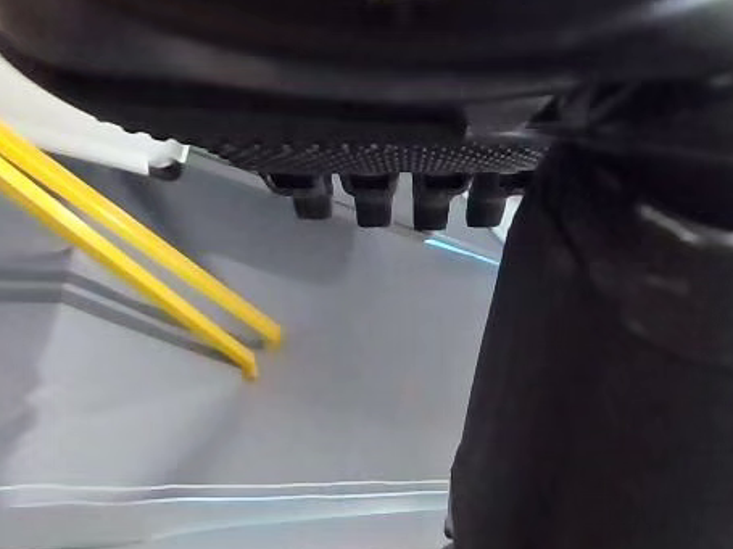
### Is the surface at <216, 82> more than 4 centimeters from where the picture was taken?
yes

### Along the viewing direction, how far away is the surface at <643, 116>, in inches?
2 inches

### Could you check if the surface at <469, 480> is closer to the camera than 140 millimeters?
yes

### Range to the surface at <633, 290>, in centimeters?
5 centimeters

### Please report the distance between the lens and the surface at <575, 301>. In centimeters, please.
5 centimeters

